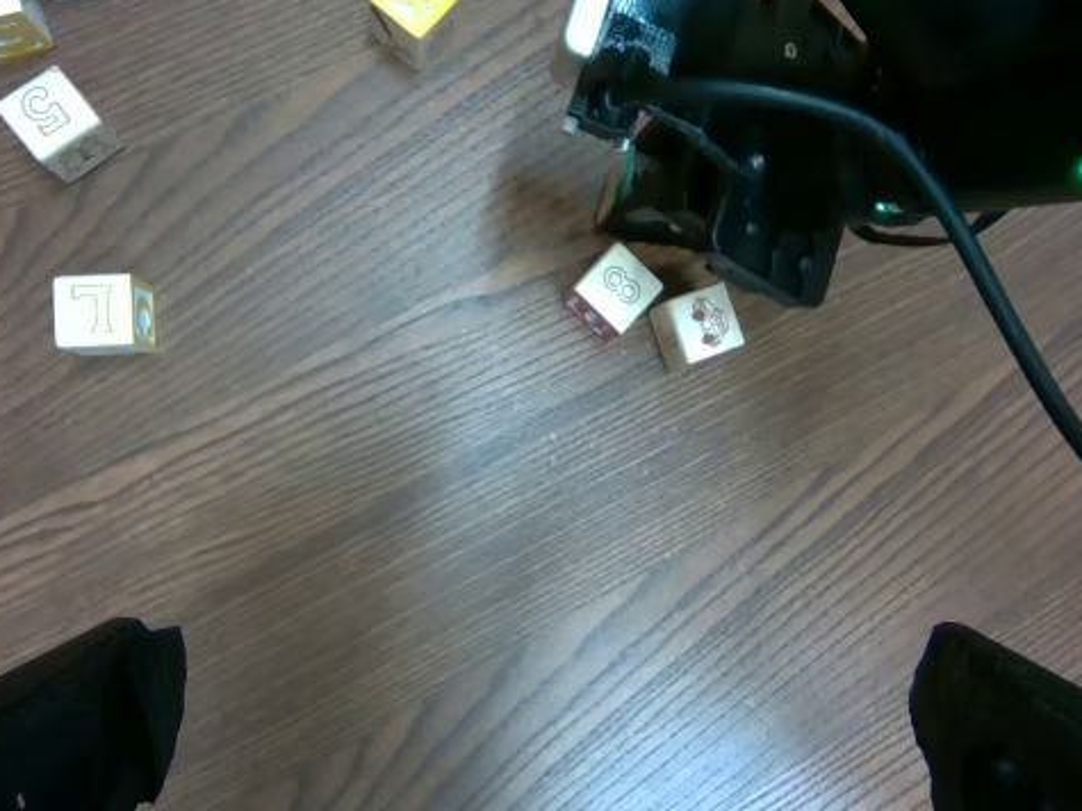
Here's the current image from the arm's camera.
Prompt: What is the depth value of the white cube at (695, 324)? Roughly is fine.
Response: 335 millimetres

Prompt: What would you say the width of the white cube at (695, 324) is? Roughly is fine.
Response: 37 millimetres

